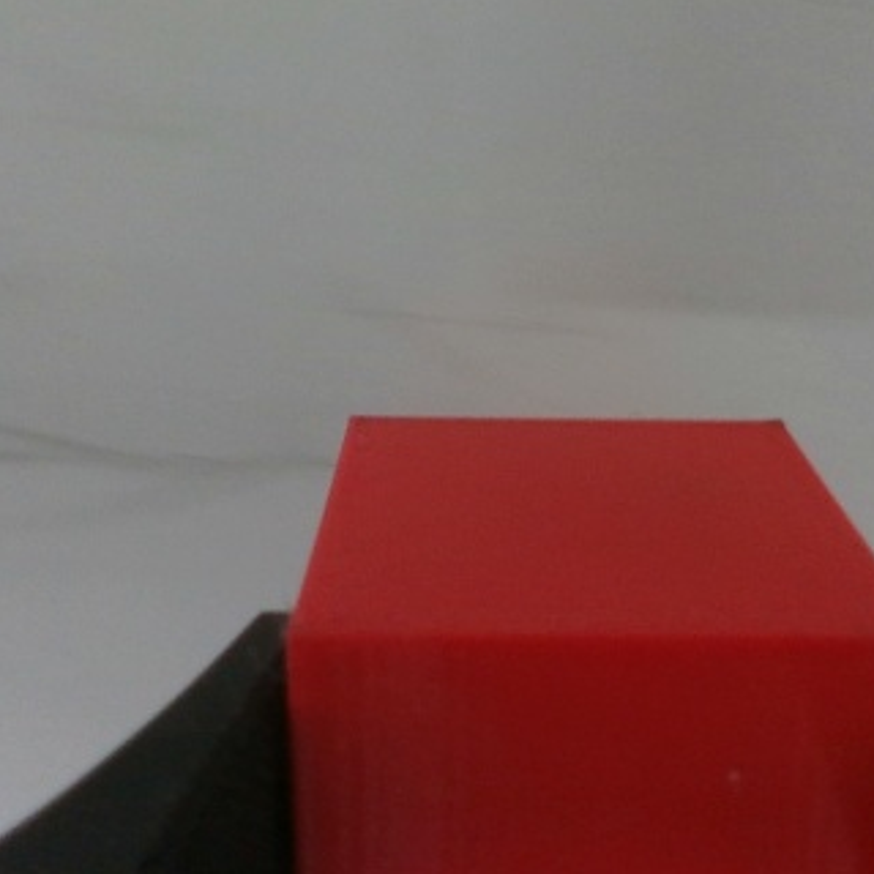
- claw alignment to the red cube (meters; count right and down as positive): (0.002, -0.013)
